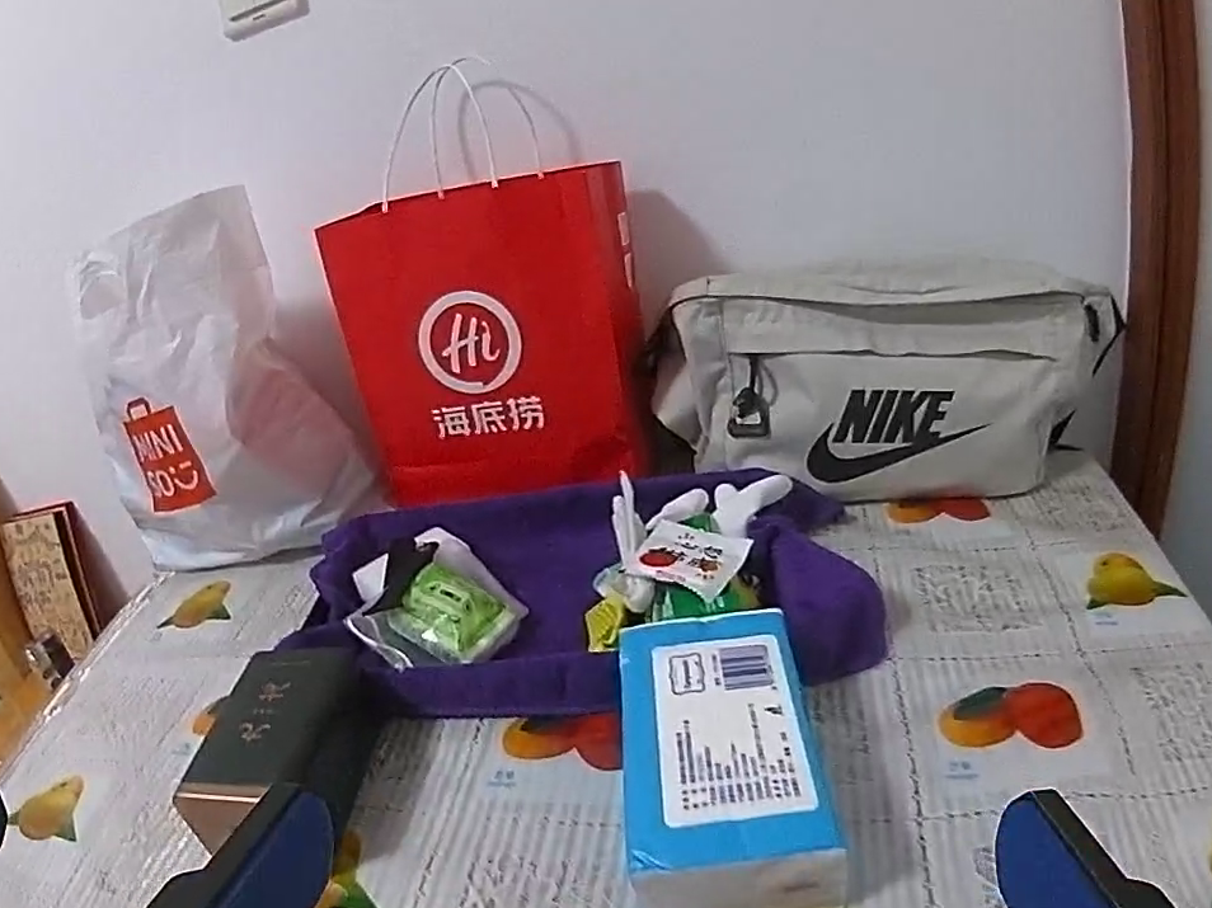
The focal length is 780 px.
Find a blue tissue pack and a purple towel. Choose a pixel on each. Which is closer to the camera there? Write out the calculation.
Blue tissue pack: pixel (729, 823), depth ≈ 31.0 cm
Purple towel: pixel (546, 542), depth ≈ 61.0 cm
Depths: 31.0 < 61.0
Answer: blue tissue pack
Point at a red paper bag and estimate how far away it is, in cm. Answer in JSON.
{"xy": [491, 319], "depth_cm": 57.2}
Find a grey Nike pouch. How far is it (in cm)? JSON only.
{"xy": [872, 381], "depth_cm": 56.2}
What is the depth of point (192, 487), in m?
0.574
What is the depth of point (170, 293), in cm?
49.6
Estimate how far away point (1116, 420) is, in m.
0.715
